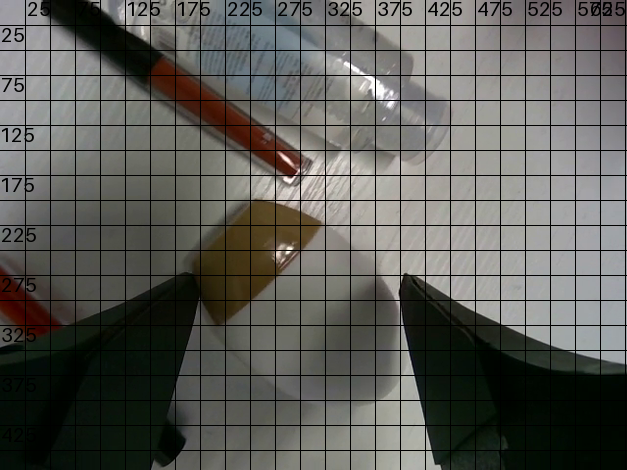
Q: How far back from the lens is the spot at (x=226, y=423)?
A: ~0.165 m
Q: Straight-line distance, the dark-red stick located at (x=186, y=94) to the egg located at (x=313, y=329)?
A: ~0.098 m
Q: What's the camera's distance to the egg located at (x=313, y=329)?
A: ~0.145 m
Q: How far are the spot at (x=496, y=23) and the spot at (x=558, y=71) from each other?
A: ~0.040 m
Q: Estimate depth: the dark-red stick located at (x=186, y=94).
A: ~0.137 m
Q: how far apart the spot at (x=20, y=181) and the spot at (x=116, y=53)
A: ~0.058 m
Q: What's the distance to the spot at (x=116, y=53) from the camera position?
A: ~0.131 m
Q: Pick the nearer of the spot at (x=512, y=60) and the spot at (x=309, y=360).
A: the spot at (x=309, y=360)
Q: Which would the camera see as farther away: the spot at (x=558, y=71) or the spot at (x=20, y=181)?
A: the spot at (x=558, y=71)
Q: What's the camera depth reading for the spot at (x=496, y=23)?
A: ~0.172 m
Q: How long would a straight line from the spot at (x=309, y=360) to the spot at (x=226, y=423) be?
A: ~0.052 m
